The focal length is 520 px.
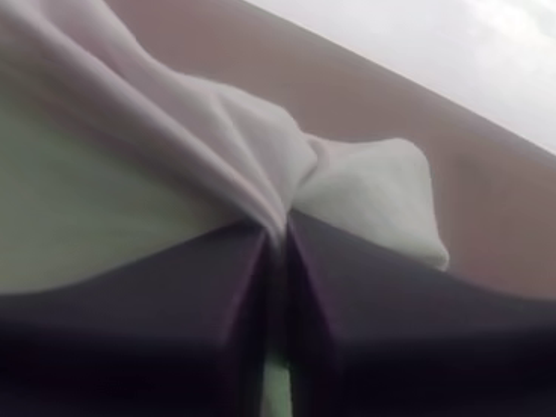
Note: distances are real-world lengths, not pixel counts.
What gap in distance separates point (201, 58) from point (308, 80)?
0.217ft

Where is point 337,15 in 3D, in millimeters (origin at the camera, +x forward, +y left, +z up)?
(350, -43, 136)

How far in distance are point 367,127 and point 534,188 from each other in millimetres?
112

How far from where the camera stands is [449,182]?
29.0cm

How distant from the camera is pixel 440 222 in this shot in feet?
0.919

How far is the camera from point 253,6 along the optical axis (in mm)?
320

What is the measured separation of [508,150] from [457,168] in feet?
0.137

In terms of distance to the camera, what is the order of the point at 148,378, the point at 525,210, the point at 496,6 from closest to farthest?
the point at 148,378
the point at 525,210
the point at 496,6

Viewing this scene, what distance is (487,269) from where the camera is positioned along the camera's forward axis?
273 millimetres

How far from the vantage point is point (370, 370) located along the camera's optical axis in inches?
1.61

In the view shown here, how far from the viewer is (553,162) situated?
0.302 meters

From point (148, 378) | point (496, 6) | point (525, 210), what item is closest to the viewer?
point (148, 378)

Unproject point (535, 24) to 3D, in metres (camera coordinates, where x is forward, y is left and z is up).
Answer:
(0.355, -0.205, 0.136)

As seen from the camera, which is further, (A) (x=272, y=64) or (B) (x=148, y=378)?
(A) (x=272, y=64)

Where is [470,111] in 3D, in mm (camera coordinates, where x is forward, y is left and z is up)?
(310, -122, 58)

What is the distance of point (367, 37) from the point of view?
13.75 inches

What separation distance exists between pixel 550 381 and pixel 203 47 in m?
0.294

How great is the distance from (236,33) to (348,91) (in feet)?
0.259

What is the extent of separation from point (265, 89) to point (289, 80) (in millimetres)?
16

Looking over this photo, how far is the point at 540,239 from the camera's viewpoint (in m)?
0.282

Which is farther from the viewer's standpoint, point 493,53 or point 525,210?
point 493,53

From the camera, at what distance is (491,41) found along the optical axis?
372 millimetres
